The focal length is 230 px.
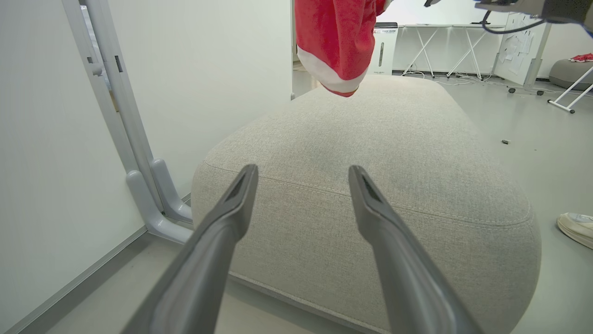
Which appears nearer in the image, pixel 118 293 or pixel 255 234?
pixel 255 234

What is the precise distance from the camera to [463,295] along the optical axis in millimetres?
253

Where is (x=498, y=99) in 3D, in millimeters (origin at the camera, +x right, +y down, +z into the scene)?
(1796, -538, 1965)

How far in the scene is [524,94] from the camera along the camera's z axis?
2158 mm

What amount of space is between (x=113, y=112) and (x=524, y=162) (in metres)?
1.59

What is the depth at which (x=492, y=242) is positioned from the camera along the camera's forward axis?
24.3cm

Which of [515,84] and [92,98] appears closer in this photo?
[92,98]

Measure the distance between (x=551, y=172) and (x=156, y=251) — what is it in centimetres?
155.2

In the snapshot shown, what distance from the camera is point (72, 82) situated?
15.69 inches

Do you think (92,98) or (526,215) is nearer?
(526,215)

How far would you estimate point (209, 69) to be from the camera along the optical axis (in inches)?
27.62

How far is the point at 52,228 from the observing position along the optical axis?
0.40m

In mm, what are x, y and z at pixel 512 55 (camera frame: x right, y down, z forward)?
(2167, -1054, 2178)

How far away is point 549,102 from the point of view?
6.316 feet

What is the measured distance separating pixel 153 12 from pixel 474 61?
10.299 feet

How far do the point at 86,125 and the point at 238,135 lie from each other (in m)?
0.30

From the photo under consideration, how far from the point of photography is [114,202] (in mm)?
503
